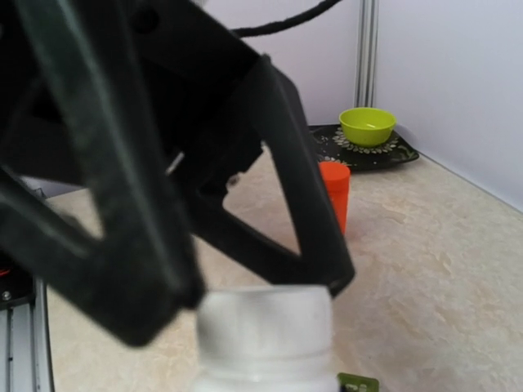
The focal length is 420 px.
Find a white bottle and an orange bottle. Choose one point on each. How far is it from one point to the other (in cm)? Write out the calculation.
White bottle: at (265, 336), depth ≈ 7.4 cm
Orange bottle: at (335, 173), depth ≈ 52.3 cm
Difference across the image ≈ 11.1 cm
Depth difference = 52.3 - 7.4 = 44.9 cm
Distance = √(difference across the image² + depth difference²) = √(11.1² + 44.9²) = 46.3 cm
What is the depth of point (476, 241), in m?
0.562
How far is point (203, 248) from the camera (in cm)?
57.5
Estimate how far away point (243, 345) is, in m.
0.074
